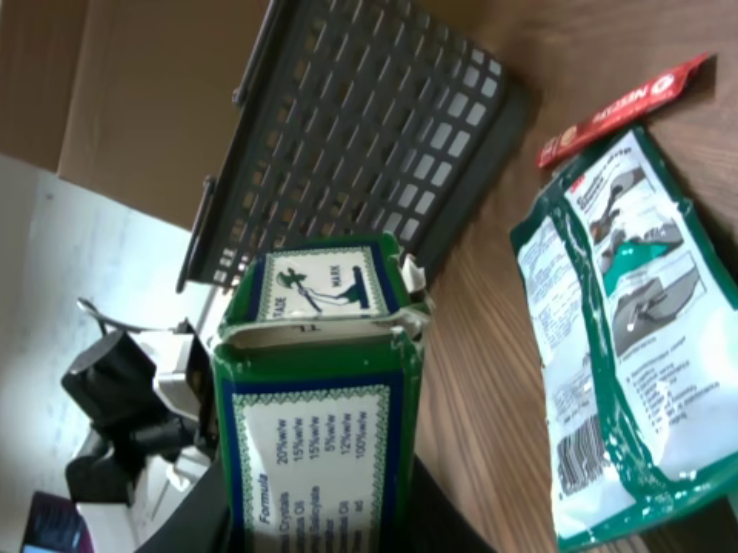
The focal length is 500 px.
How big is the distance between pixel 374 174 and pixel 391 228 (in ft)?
0.224

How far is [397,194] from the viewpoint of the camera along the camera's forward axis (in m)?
0.545

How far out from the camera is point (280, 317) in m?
0.061

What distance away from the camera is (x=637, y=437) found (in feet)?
0.762

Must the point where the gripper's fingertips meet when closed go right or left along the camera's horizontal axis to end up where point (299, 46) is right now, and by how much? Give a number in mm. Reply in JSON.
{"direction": "left", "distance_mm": 54}

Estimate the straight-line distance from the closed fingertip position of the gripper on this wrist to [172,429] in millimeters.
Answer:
374

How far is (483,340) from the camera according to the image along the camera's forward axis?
454mm

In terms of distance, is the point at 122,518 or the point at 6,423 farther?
the point at 6,423

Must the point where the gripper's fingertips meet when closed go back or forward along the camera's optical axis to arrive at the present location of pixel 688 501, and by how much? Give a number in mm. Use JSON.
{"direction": "forward", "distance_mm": 108}

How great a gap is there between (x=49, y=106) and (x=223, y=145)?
0.312 meters

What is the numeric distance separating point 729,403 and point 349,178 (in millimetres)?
388

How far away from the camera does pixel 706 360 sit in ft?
0.699

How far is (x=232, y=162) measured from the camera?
479 millimetres

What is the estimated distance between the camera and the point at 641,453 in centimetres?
22.8

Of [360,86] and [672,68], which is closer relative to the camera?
[672,68]

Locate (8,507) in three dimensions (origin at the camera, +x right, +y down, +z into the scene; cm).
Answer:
(-175.9, 113.3, 226.0)

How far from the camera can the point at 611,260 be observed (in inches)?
12.04

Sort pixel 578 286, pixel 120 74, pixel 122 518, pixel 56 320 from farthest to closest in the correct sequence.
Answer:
pixel 56 320 > pixel 120 74 > pixel 122 518 > pixel 578 286

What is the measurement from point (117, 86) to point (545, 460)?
875 mm

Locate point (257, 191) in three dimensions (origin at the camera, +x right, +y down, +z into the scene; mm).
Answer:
(-115, -88, 505)

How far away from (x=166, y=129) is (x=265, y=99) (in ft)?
1.672

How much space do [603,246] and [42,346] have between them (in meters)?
2.494

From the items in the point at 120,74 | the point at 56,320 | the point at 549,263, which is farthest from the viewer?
the point at 56,320

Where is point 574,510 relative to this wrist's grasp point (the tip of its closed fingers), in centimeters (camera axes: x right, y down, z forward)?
(10.9, 8.1, 16.0)

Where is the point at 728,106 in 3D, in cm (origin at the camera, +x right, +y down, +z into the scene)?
(20.8, -9.9, 30.9)

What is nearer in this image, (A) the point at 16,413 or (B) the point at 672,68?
(B) the point at 672,68

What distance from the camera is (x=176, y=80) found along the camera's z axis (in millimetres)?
848
